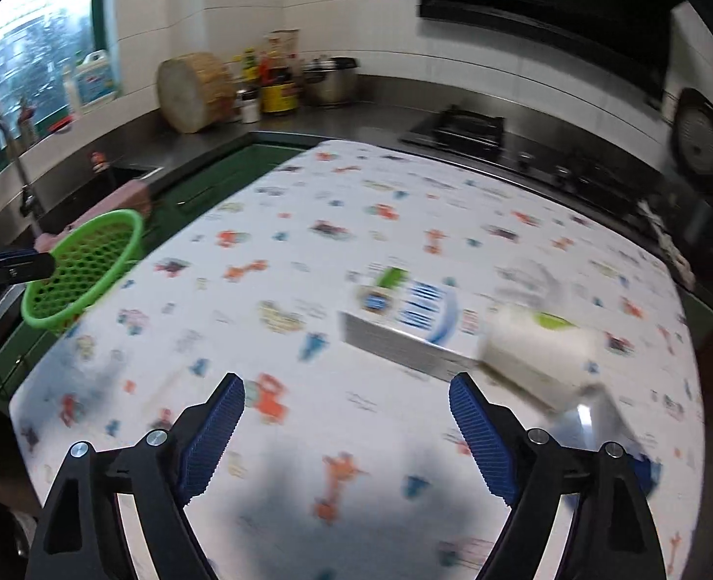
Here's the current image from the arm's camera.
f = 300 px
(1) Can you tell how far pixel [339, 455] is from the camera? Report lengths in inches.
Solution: I'd estimate 7.4 in.
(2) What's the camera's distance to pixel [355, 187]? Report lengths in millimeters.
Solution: Around 453 mm.
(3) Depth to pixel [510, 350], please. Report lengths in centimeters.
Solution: Roughly 19.7 cm.
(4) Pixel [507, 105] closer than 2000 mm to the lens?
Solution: yes
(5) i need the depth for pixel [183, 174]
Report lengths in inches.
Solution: Roughly 24.9 in from the viewpoint.
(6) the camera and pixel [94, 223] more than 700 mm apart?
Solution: no
